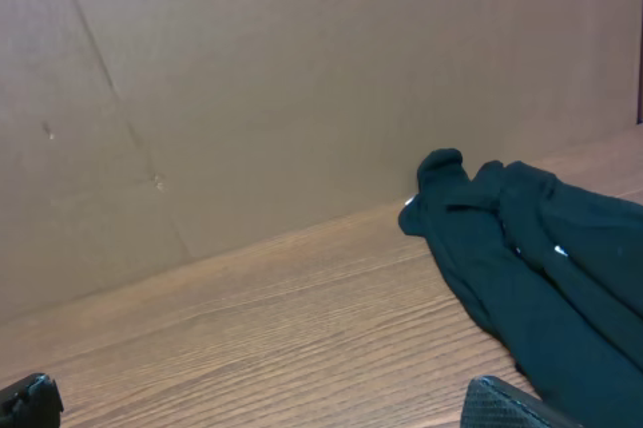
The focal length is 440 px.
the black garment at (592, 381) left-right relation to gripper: Right.
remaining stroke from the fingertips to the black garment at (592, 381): 13 centimetres.
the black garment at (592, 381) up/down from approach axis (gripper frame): Down by 12 centimetres.
